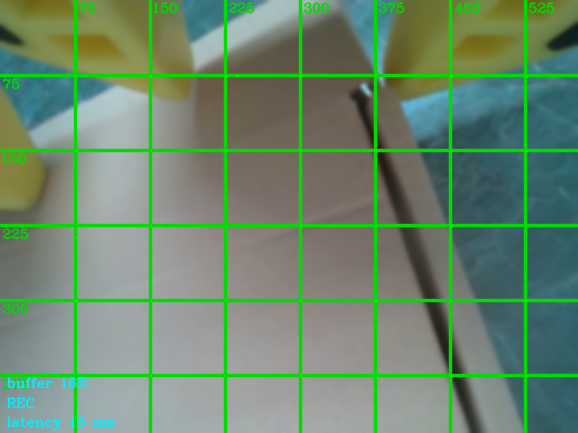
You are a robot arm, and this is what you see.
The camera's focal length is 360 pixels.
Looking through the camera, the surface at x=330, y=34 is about 3.5 inches away.
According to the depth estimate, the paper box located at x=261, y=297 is 3.0 inches from the camera.
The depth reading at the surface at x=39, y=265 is 4.1 inches.
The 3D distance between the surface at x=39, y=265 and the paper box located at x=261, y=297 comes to 2.9 inches.
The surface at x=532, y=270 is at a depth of 3.8 inches.
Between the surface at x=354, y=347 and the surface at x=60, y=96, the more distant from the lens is the surface at x=60, y=96.
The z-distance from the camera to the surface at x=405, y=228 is 2.8 inches.
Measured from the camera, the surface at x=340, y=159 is 3.0 inches away.
